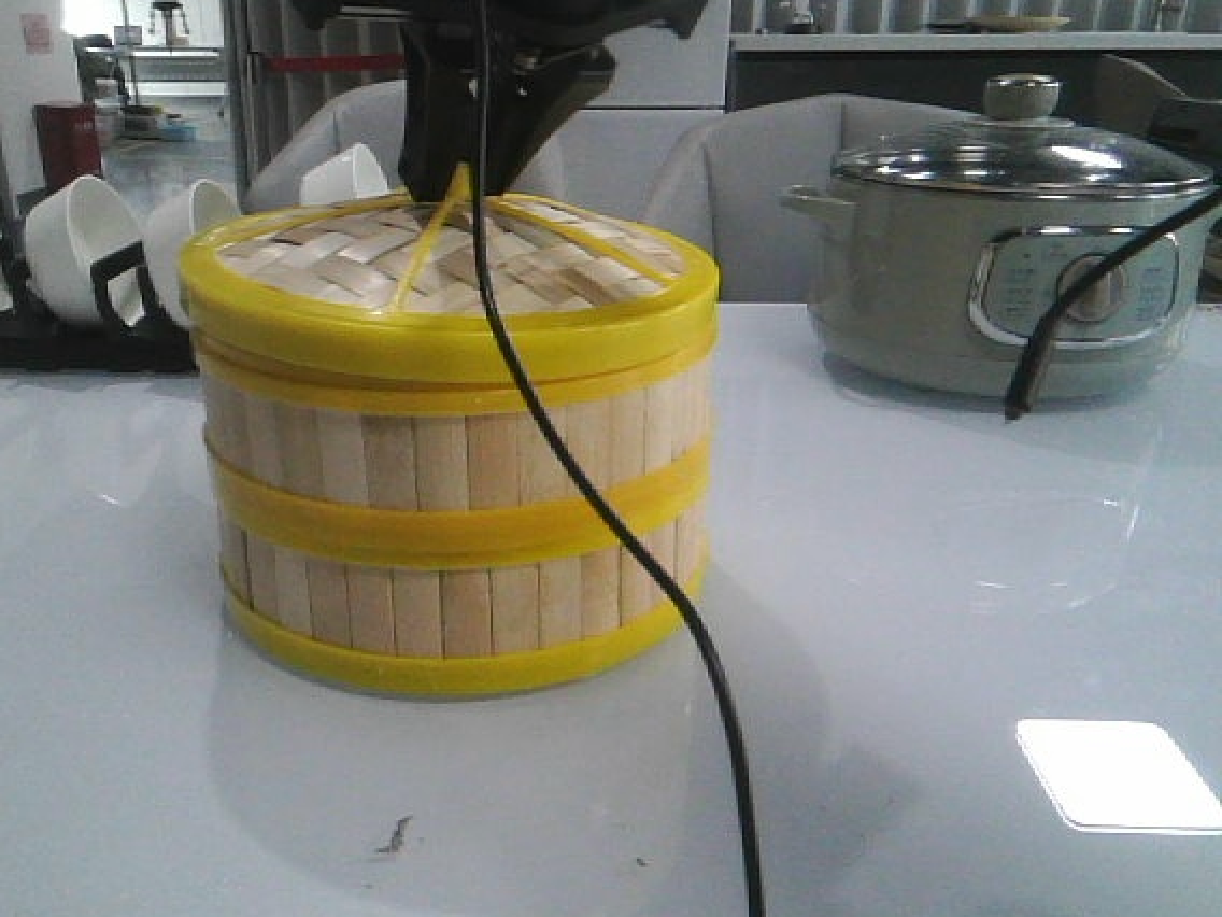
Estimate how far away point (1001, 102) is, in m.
0.702
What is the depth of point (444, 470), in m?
0.365
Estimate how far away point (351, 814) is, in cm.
34.7
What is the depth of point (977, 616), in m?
0.460
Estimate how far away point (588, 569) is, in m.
0.395
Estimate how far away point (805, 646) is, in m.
0.438
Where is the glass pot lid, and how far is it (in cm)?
(1022, 143), 69.7 cm
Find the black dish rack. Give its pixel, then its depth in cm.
(171, 349), 75.9 cm
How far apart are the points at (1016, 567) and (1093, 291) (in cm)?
22.0
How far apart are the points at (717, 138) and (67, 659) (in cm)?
89.0
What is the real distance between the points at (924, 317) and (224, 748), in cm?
50.4
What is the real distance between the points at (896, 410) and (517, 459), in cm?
42.3
